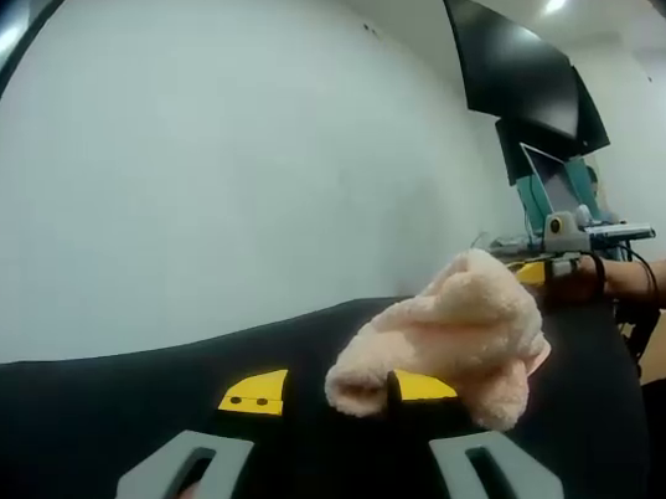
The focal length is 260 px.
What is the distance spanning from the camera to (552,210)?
46.3 centimetres

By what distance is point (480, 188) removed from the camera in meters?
1.833

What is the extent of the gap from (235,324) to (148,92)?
677 millimetres

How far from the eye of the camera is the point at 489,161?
2.146m

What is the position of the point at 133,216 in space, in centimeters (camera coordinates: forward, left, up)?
(46.5, 45.4, 7.7)

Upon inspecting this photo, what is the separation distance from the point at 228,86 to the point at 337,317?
29.26 inches

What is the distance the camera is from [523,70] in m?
0.459

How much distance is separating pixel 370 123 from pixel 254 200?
68.0 cm

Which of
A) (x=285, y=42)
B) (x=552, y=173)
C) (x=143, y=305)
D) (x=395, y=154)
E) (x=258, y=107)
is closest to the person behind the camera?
(x=143, y=305)

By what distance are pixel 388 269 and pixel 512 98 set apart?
0.741 meters

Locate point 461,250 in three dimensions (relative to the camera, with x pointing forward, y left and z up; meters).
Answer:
(1.433, -0.768, 0.000)

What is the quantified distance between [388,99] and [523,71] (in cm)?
82.6

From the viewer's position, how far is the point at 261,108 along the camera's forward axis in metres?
0.720

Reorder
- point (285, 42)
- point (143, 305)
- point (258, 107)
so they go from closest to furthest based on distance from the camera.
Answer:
point (143, 305), point (258, 107), point (285, 42)

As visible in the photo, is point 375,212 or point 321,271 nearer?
point 321,271

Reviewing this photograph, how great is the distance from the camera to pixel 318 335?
1.444ft

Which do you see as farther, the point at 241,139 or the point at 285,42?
the point at 285,42

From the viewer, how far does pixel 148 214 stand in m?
0.490

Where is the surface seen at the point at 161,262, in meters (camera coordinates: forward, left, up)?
(0.502, 0.388, -0.027)

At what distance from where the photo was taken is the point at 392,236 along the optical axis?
102.9cm

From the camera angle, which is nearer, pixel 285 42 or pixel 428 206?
pixel 285 42

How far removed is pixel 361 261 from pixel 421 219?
0.458 metres

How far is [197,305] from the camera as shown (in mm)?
544
